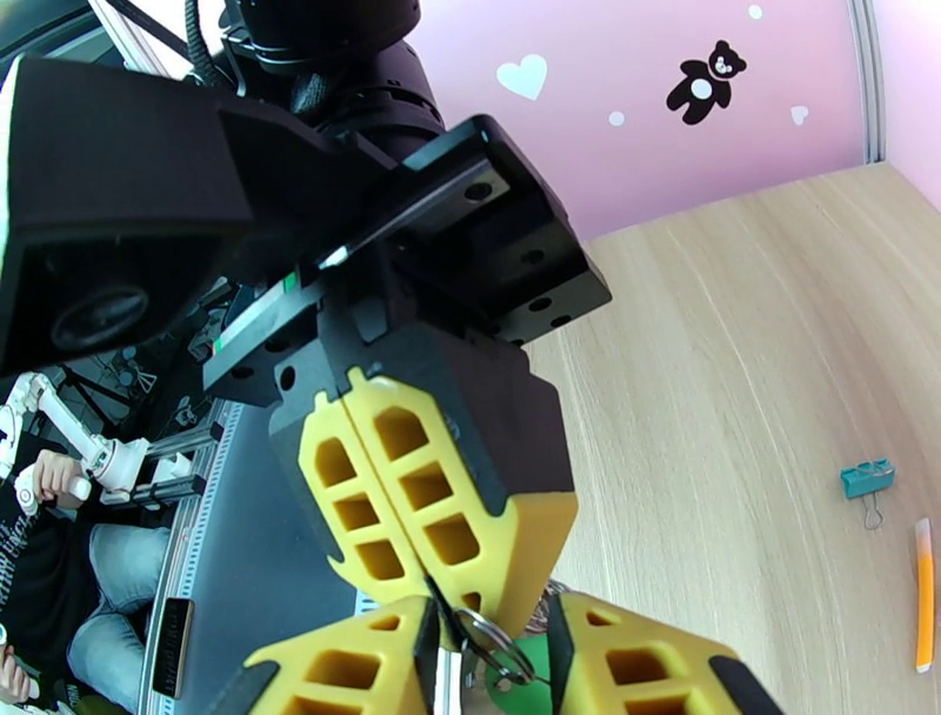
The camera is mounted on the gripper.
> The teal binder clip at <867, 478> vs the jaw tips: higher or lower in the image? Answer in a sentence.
In the image, the teal binder clip at <867, 478> appears higher than the jaw tips.
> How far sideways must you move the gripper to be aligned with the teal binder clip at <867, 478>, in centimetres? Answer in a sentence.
Taken left-right from the claw, the teal binder clip at <867, 478> is located 32 cm to the right.
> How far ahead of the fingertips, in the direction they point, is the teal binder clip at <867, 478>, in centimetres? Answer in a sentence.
In the gripper's forward direction, the gap from the tips to the teal binder clip at <867, 478> measures 18 cm.
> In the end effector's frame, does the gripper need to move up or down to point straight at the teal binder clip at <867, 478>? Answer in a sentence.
In the gripper's frame, pointing straight at the teal binder clip at <867, 478> requires the gripper to move down.
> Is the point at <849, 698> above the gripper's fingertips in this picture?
No.
